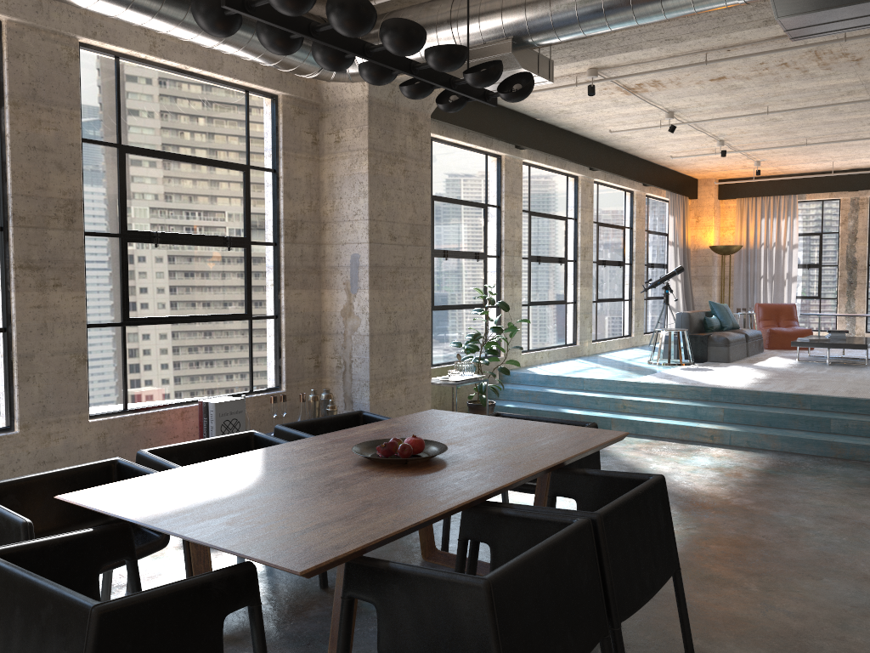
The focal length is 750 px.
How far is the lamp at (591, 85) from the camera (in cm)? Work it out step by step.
Edge pixels: (592, 67), (592, 96)
True span ≈ 29.0 cm
Span in the image = 96 - 67 = 29 px
Depth = focal length * true span / span in the image = 750 * 29.0 / 29 = 750.0 cm
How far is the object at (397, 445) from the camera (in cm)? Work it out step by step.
Edge pixels: (376, 451), (425, 443)
True span ≈ 22.3 cm
Span in the image = sqrt((425 - 376)^2 + (451 - 443)^2) = 50 px
Depth = focal length * true span / span in the image = 750 * 22.3 / 50 = 334.5 cm
